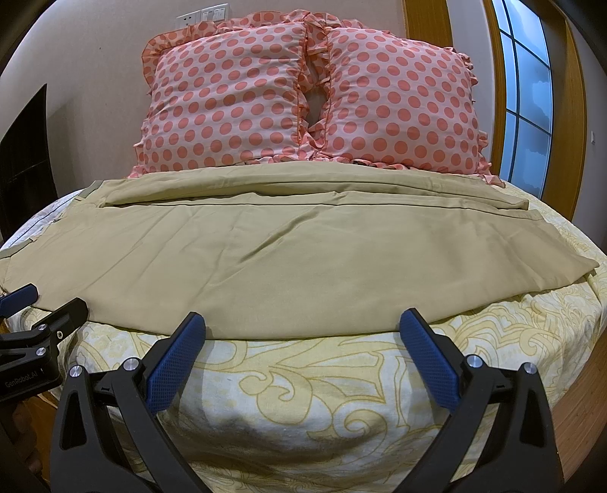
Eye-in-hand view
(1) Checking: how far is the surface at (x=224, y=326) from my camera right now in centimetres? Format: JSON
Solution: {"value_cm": 12.5}
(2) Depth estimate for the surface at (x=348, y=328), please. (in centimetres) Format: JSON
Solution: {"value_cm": 12.4}
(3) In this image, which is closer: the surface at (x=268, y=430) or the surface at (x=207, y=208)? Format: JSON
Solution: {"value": "surface at (x=268, y=430)"}
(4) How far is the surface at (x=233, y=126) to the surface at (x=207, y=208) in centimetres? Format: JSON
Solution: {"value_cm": 27.3}
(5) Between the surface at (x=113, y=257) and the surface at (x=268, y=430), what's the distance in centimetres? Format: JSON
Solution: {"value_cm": 21.0}
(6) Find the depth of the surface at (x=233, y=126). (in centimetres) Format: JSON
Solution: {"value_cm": 43.5}
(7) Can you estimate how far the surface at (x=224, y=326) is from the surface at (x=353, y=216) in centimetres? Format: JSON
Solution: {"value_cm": 15.9}
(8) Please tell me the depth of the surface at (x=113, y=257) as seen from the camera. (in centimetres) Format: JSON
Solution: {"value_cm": 17.4}
